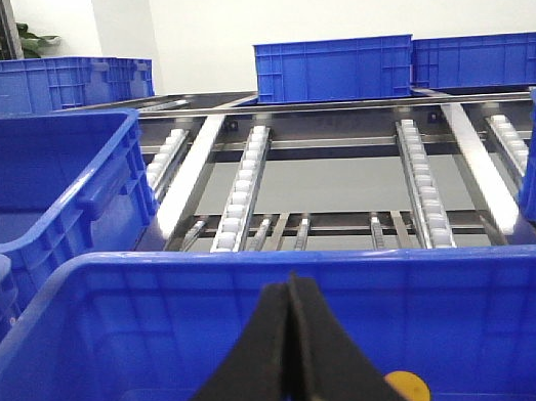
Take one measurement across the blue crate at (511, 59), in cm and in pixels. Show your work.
Physical span ≈ 16.7 cm
Edge pixels: (481, 36), (483, 86)
Apparent span = √((483 - 481)² + (86 - 36)²) = 50 px
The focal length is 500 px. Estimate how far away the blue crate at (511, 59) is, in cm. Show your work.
Depth = focal length × physical span / apparent span = 500 × 16.7 / 50 = 167.0 cm
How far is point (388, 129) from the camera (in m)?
1.07
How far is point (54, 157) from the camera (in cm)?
76.7
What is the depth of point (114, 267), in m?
0.42
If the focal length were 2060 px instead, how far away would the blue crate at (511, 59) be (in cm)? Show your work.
Depth = focal length × physical span / apparent span = 2060 × 16.7 / 50 = 688.0 cm
